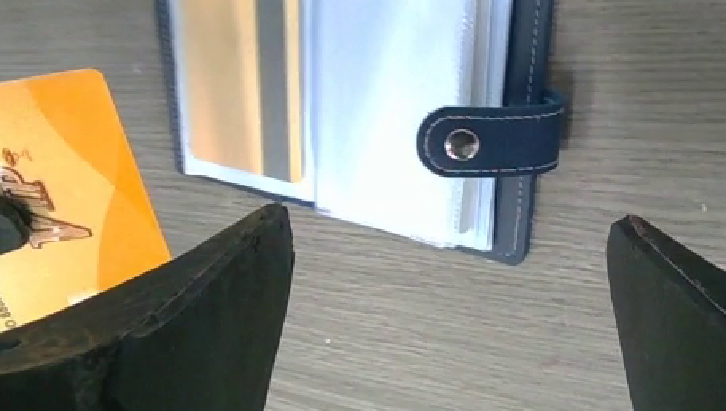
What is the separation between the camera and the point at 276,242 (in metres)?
0.14

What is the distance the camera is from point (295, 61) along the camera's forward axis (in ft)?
0.81

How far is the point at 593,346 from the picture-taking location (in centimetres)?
23.3

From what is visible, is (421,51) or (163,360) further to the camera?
(421,51)

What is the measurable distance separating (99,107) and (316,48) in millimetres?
80

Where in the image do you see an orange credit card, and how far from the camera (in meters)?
(24, 185), 0.192 meters

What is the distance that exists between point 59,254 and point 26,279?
13 millimetres

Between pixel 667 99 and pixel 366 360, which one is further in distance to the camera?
pixel 366 360

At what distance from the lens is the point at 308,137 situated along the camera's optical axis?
0.845ft

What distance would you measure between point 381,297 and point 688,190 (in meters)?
0.13

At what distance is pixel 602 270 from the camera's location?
221mm

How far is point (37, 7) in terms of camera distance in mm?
336

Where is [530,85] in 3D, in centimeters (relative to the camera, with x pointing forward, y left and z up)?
(20.7, -5.2, 3.7)

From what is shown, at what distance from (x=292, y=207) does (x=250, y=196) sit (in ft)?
0.07

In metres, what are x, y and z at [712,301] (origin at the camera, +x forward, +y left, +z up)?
(0.090, -0.048, -0.014)

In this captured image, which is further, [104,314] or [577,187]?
[577,187]

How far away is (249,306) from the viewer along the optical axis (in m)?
0.13

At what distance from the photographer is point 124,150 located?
0.20m
